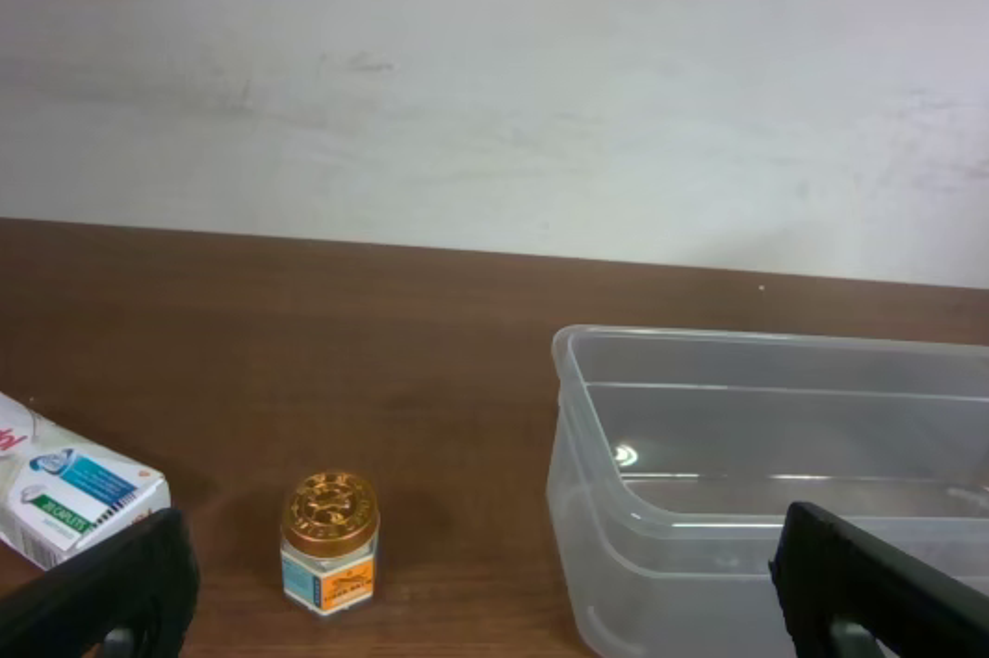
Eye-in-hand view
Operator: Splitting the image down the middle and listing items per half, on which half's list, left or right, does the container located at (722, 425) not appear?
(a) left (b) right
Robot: a
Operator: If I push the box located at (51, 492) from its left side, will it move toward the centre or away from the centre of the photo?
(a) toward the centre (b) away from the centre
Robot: a
